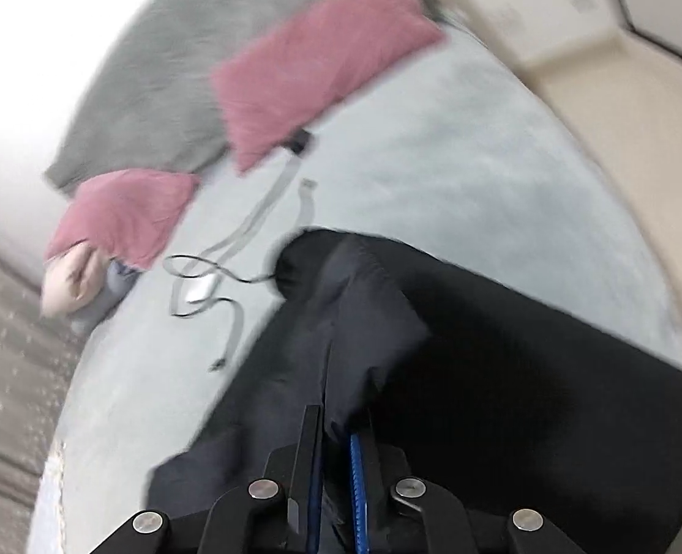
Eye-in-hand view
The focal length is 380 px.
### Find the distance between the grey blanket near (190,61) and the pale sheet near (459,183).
108.8 centimetres.

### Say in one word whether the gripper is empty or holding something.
Holding

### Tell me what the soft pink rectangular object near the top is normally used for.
It is normally used to support the head while resting or sleeping.

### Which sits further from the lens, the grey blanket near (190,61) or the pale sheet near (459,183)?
The grey blanket.

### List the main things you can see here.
There is a bed with a pale cover, pink pillows, a large grey cushioned piece, some cables, black fabric and a gripper.

